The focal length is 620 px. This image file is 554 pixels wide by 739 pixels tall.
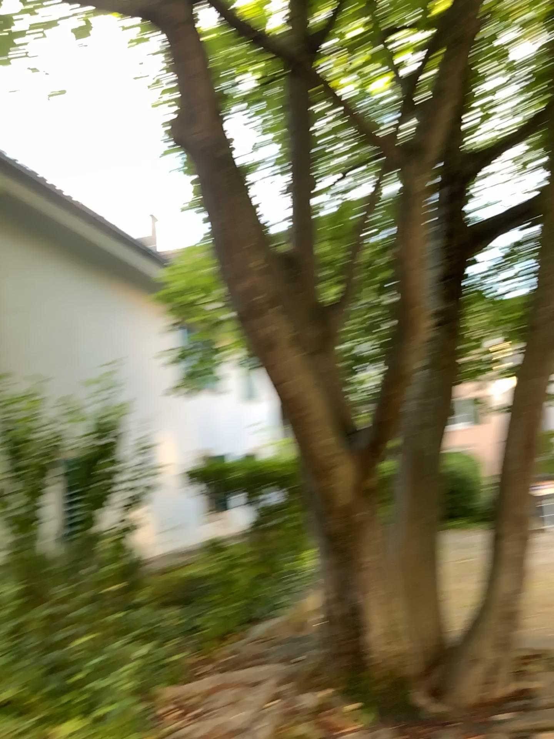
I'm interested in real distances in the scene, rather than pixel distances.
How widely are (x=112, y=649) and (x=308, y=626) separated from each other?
1523 millimetres

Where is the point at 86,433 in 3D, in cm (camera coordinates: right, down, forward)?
(-133, 50, 435)

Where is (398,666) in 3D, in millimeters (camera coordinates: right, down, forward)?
(667, 1661, 3357)

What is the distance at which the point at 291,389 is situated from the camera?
278 centimetres

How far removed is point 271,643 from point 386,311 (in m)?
2.43

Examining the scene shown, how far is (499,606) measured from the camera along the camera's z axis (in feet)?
11.3

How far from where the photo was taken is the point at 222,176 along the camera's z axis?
2.66 meters

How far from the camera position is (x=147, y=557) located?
4367 millimetres

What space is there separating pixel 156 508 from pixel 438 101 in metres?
3.27

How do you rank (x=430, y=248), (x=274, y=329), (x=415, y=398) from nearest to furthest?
(x=430, y=248), (x=274, y=329), (x=415, y=398)

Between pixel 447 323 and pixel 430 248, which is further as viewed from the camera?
pixel 447 323

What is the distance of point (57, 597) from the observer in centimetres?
335

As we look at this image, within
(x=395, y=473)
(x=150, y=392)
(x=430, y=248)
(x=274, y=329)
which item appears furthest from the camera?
(x=150, y=392)

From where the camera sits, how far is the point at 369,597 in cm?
347

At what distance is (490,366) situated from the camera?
402 centimetres

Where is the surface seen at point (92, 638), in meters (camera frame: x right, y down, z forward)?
(-1.01, 1.52, 3.39)

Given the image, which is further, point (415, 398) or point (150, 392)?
point (150, 392)

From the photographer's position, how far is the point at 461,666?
3375 millimetres

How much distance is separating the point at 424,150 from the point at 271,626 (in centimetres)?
372

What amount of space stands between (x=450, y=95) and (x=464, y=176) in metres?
0.30

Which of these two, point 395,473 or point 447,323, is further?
point 395,473

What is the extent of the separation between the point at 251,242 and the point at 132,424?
243cm

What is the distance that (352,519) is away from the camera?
11.0 ft
